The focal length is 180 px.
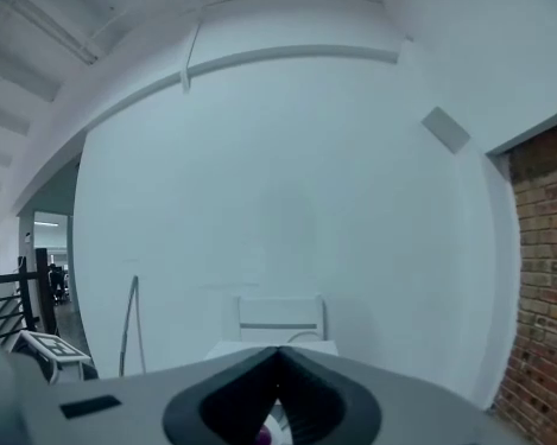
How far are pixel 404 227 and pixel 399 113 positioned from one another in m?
0.574

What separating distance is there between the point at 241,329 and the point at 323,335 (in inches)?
13.13

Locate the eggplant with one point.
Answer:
(259, 438)

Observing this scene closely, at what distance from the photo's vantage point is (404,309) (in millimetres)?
591

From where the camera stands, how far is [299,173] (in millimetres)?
737

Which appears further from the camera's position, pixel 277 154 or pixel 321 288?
pixel 277 154

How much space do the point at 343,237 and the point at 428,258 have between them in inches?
15.31

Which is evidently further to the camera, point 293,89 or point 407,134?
point 293,89

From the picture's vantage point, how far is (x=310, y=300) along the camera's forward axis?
625 millimetres

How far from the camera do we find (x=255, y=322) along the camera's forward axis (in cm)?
63.7

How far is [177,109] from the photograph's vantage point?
2.930 feet

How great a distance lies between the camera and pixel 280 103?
810 millimetres

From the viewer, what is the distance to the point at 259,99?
829mm

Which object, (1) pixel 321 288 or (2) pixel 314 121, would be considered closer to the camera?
(1) pixel 321 288

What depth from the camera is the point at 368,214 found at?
0.676 meters

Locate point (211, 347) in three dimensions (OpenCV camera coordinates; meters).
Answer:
(-0.307, 0.550, 0.658)

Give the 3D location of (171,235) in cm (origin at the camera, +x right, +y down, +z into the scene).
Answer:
(-49.7, 4.7, 76.8)

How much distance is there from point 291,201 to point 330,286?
371 mm
